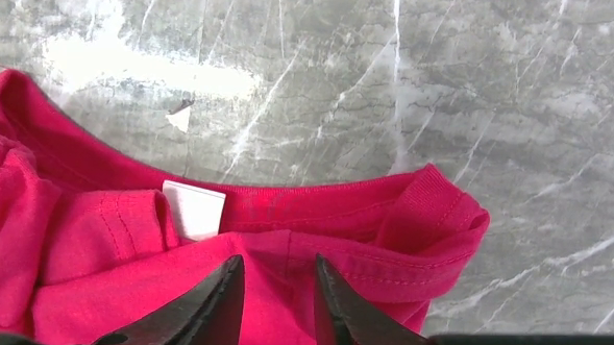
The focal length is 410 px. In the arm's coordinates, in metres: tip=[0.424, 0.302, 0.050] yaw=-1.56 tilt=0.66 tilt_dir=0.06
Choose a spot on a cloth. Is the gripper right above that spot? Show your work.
Cloth: pixel (67, 250)
Where the gripper would land: (278, 262)
Gap right in the image ≈ -0.081 m
Gap up in the image ≈ 0.004 m
Image right, in the arm's axes = (cos(yaw), sin(yaw)) = (cos(-1.56), sin(-1.56)) = (0.011, -1.000)
Image up, in the arm's axes = (-sin(yaw), cos(yaw)) = (1.000, 0.011)
Move = gap right * image right + gap up * image up = -0.081 * (0.011, -1.000) + 0.004 * (1.000, 0.011) = (0.003, 0.081) m
Goal = tip + move = (0.424, 0.302) + (0.003, 0.081) = (0.427, 0.383) m
Distance to move = sqrt(0.003^2 + 0.081^2) = 0.081 m
Lined up (within 0.02 m)? 0.081 >= 0.02, so no
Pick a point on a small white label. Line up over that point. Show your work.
Small white label: pixel (196, 207)
Where the gripper would land: (278, 262)
Gap right in the image ≈ -0.034 m
Gap up in the image ≈ 0.018 m
Image right, in the arm's axes = (cos(yaw), sin(yaw)) = (cos(-1.56), sin(-1.56)) = (0.011, -1.000)
Image up, in the arm's axes = (-sin(yaw), cos(yaw)) = (1.000, 0.011)
Move = gap right * image right + gap up * image up = -0.034 * (0.011, -1.000) + 0.018 * (1.000, 0.011) = (0.018, 0.034) m
Goal = tip + move = (0.424, 0.302) + (0.018, 0.034) = (0.442, 0.336) m
Distance to move = sqrt(0.018^2 + 0.034^2) = 0.038 m
Lined up to begin with (within 0.02 m)? 0.038 >= 0.02, so no
